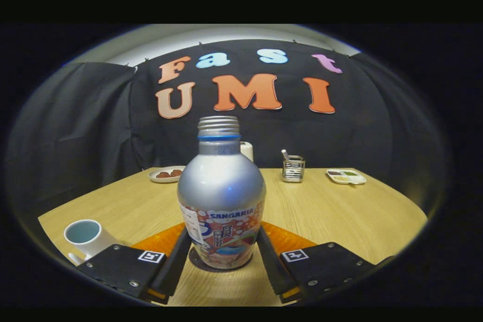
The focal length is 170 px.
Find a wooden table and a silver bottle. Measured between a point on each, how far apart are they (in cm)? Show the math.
Wooden table: at (335, 211), depth: about 26.2 cm
Silver bottle: at (221, 184), depth: about 8.6 cm
Offset in the image plane: about 24.5 cm
Depth offset = 26.2 - 8.6 = 17.6 cm
Straight-line distance = sqrt(offset in the image plane^2 + depth offset^2) = sqrt(24.5^2 + 17.6^2) = 30.2 cm
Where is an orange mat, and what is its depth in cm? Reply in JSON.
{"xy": [289, 239], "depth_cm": 10.1}
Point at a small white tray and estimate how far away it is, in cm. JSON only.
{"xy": [345, 176], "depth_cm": 45.0}
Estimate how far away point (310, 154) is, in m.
0.72
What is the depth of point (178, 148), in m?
1.00
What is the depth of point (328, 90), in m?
0.55
